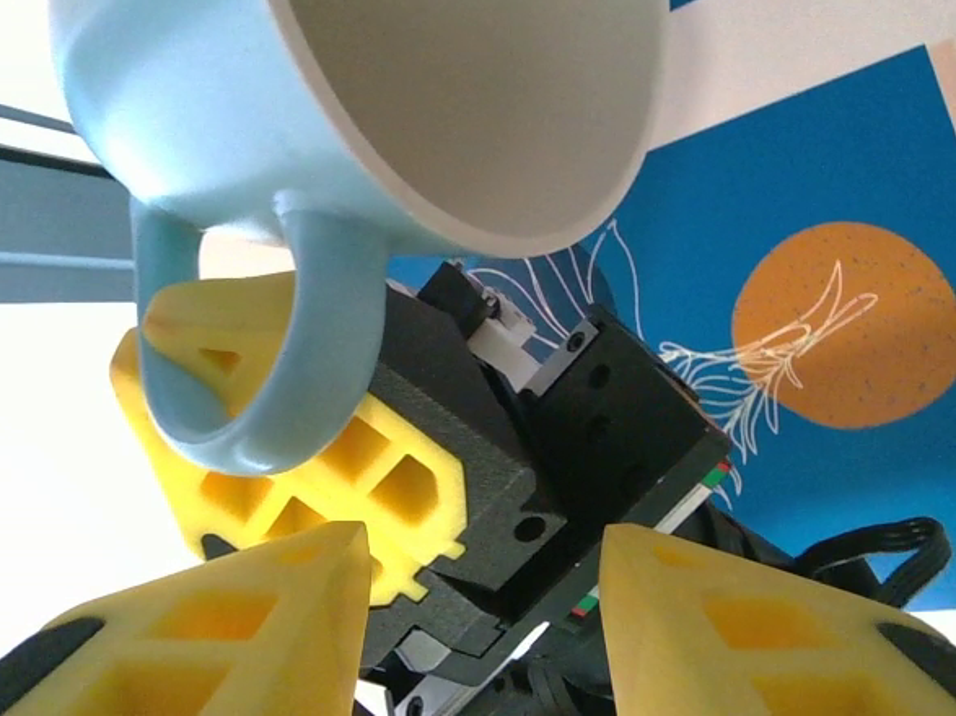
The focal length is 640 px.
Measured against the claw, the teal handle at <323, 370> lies left.
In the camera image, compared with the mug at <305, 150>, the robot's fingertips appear lower.
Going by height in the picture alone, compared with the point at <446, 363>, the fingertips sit lower.
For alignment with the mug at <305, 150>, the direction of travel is left.
